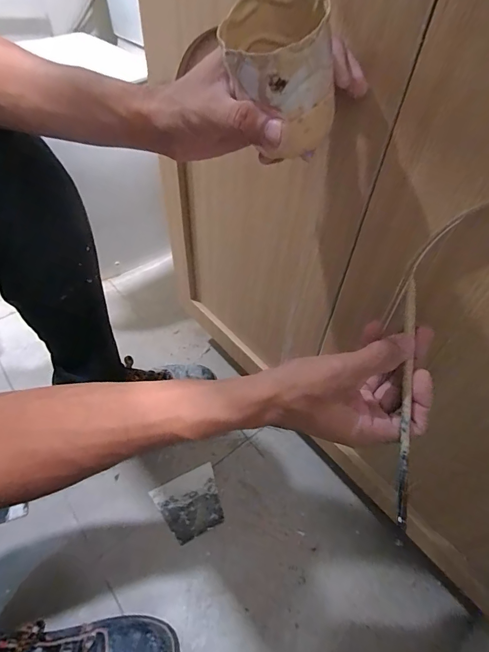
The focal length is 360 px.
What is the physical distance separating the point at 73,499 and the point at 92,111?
578 mm

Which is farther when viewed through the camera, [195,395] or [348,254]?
[348,254]

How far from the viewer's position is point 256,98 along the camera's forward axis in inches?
8.58

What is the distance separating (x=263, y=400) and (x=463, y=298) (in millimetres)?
180

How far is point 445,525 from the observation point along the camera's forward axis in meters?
0.439

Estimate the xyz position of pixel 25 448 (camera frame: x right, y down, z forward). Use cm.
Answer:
(-15.9, 8.9, 26.1)

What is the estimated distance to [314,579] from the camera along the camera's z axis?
537 mm

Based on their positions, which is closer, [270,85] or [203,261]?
[270,85]

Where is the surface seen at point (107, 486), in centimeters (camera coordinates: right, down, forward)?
(-23.3, 27.3, 61.0)

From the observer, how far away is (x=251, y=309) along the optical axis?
1.873 feet

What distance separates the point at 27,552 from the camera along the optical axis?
54.8 cm

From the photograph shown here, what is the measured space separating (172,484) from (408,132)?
599mm

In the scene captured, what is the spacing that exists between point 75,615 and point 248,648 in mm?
240

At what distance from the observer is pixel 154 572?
53.5 centimetres

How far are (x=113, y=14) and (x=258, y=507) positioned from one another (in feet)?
3.920

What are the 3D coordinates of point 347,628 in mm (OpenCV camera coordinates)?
(144, 423, 501)

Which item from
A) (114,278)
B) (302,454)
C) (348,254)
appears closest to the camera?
(348,254)

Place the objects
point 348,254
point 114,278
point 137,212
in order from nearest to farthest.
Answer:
point 348,254
point 137,212
point 114,278

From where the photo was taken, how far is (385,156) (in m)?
0.270

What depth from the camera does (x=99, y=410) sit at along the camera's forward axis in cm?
28.0

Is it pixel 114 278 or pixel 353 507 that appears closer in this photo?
pixel 353 507

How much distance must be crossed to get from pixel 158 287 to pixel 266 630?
2.302ft

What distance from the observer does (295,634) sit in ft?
1.636
